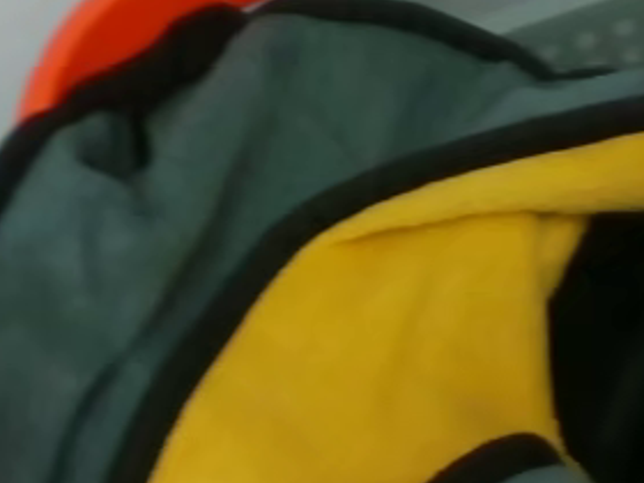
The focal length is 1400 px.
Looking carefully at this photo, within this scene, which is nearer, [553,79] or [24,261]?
[24,261]

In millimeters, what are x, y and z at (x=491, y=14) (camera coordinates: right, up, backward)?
(45, 60, -374)

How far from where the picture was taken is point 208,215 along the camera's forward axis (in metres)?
0.313

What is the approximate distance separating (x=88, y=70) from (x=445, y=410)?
0.123m

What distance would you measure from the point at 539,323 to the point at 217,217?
76mm

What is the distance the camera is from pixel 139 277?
0.986 feet

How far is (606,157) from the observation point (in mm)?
315

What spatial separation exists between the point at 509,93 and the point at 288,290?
0.079 m

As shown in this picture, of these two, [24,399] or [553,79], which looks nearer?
[24,399]

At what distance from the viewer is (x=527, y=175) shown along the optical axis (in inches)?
12.43

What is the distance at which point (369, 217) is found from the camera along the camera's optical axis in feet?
1.040

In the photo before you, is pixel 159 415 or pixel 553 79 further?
pixel 553 79

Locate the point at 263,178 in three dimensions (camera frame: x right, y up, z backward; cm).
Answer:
(-1.4, 1.5, -32.5)

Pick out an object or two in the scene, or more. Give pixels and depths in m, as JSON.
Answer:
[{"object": "towel", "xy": [422, 387], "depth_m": 0.302}]

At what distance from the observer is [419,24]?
35.4 centimetres

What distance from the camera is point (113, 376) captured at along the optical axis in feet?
0.961

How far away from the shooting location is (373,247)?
0.319 m

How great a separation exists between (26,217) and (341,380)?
0.075m
